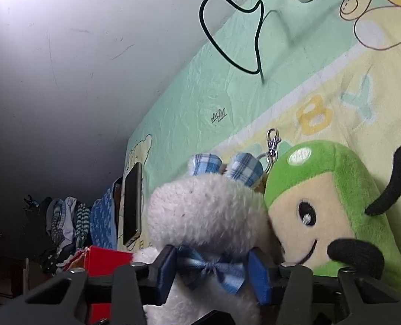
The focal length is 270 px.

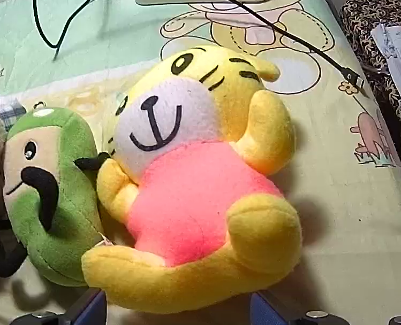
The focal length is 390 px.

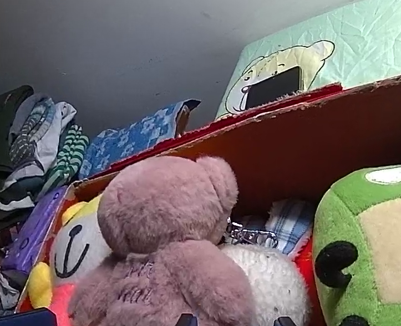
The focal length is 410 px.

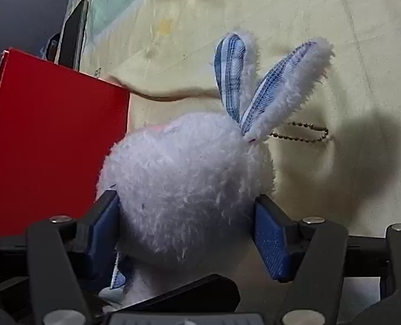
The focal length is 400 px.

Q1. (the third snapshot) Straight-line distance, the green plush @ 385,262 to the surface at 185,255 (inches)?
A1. 3.3 inches

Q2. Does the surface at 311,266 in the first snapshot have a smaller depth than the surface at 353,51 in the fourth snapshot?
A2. Yes

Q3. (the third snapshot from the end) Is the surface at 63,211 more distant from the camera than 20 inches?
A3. No

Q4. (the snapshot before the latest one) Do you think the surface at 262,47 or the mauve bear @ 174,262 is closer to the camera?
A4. The mauve bear @ 174,262

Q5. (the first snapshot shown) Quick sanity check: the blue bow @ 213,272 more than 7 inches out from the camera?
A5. No

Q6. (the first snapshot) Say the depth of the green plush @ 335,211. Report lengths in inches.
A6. 4.9 inches

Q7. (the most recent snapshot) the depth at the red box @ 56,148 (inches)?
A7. 13.1 inches

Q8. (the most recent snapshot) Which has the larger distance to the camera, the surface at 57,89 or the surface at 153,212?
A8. The surface at 57,89

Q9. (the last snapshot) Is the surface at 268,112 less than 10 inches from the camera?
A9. Yes

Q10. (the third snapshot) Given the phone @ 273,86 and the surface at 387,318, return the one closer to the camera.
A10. The surface at 387,318

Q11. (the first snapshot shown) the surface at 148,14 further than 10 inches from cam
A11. Yes

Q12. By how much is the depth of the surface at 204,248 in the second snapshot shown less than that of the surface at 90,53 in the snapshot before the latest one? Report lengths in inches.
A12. 21.6 inches

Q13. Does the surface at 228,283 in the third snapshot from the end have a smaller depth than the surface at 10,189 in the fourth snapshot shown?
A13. Yes

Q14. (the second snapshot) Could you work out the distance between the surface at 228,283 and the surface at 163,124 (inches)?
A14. 3.9 inches

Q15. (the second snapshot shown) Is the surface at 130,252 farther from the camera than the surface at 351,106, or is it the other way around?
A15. The surface at 351,106

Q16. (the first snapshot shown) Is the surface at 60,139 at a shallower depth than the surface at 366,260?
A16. No

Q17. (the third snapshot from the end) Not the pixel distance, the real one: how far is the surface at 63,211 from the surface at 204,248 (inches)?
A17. 3.5 inches

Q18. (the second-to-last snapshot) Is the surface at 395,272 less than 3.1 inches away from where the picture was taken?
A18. No

